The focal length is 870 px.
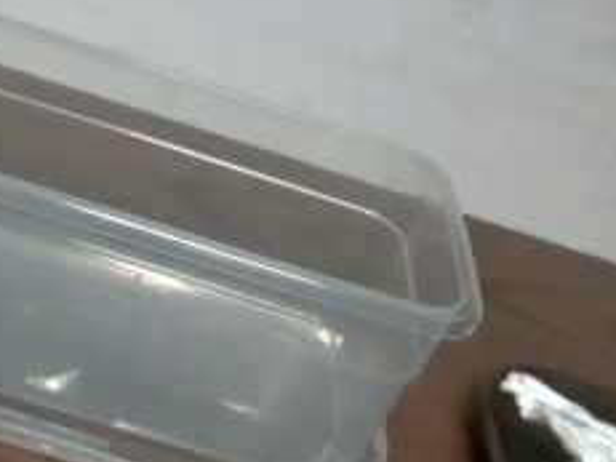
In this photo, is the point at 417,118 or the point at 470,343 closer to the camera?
the point at 470,343

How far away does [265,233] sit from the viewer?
15.98 inches

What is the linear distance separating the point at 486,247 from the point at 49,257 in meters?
0.390

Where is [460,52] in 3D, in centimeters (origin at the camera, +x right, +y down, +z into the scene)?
(9.8, -11.8, 59.6)

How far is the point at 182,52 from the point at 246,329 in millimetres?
337

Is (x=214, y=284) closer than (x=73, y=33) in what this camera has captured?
Yes

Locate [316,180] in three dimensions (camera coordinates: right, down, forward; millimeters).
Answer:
(2, -22, 394)

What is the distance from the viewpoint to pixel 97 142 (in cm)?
39.3

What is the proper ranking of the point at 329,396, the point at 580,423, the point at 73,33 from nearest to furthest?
the point at 329,396 < the point at 580,423 < the point at 73,33

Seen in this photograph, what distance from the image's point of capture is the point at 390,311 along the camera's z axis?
28.6 cm

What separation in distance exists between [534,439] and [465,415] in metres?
0.033

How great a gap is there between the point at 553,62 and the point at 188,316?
0.391 meters

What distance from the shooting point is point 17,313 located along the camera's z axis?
0.986 ft

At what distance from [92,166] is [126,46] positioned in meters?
0.215

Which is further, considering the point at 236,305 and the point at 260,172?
the point at 260,172

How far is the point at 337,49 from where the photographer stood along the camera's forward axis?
1.945 ft

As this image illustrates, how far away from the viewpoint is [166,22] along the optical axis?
22.91 inches

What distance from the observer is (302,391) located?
12.44 inches

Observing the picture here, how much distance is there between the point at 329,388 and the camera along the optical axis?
31.4cm

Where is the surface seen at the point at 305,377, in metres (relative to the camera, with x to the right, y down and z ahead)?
(-0.002, 0.053, 0.311)

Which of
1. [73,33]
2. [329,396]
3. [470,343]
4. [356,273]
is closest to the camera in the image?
[329,396]

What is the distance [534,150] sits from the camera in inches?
24.80

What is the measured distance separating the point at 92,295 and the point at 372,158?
14.9 cm
